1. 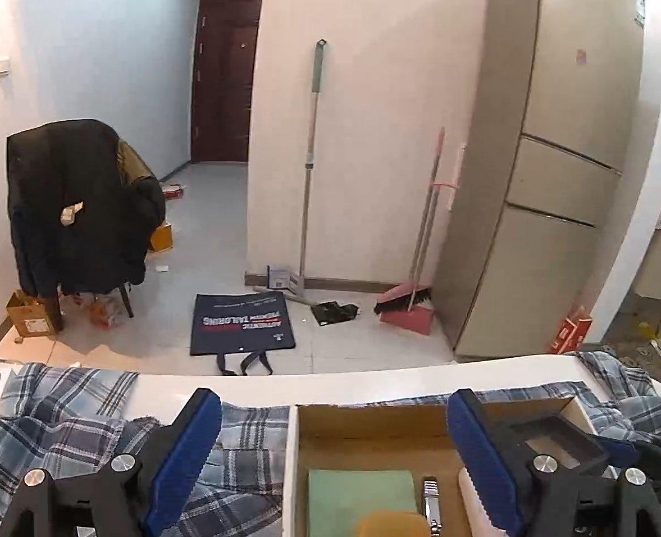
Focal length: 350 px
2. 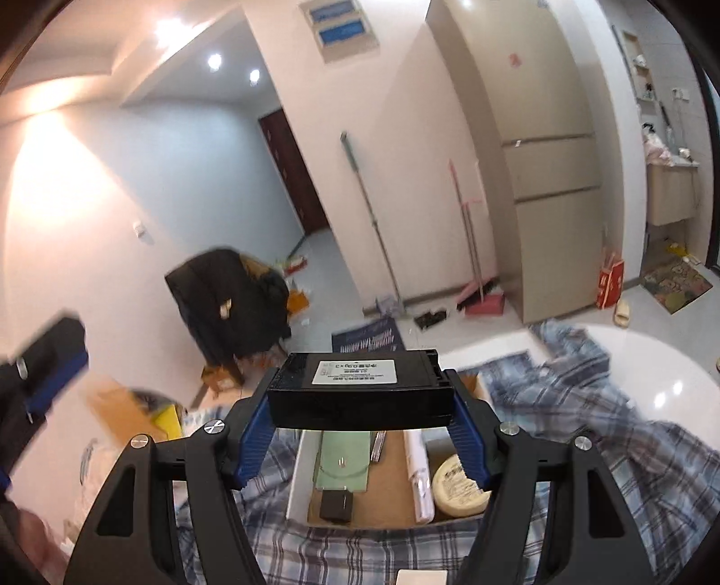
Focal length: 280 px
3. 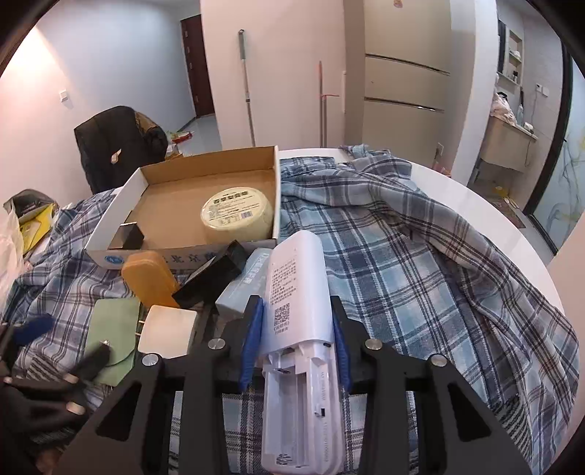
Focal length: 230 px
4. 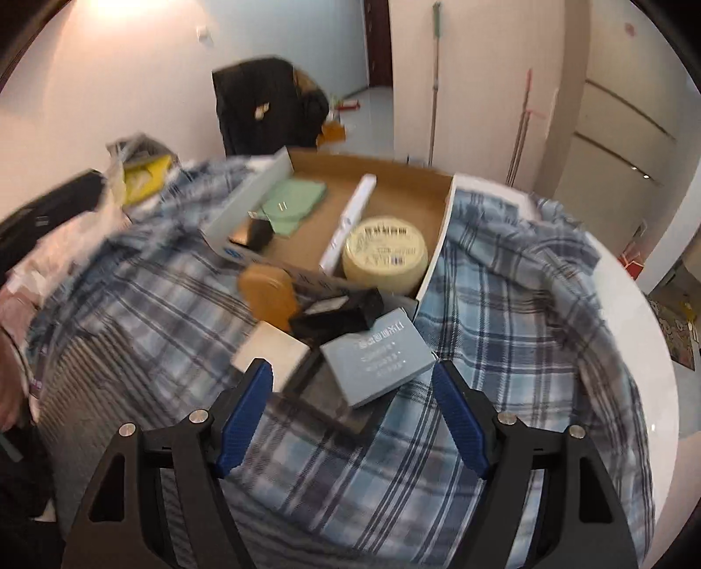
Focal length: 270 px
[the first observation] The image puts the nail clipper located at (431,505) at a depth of 18.2 cm.
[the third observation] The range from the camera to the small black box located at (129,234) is 21.2 cm.
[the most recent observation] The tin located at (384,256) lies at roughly 20.7 cm from the camera.
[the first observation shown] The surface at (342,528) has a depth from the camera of 16.3 cm.
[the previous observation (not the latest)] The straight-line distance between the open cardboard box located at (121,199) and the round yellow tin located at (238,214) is 21.8 cm.
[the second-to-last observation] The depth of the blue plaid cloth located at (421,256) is 21.1 cm.
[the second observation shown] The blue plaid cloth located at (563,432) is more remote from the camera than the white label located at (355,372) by 13.2 cm.
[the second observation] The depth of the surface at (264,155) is 358.4 cm.
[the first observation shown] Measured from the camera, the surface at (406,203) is 154.2 cm away.
